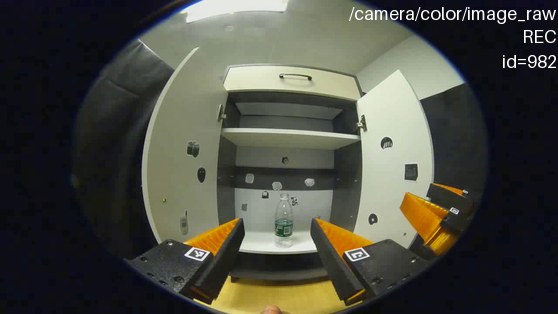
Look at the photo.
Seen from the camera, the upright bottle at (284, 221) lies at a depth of 15.0 inches.
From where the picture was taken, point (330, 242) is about 3.5 inches away.
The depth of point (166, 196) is 6.2 inches.
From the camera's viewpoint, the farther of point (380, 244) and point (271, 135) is point (271, 135).
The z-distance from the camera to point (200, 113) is 10.2 inches.
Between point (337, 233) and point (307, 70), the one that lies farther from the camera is point (307, 70).
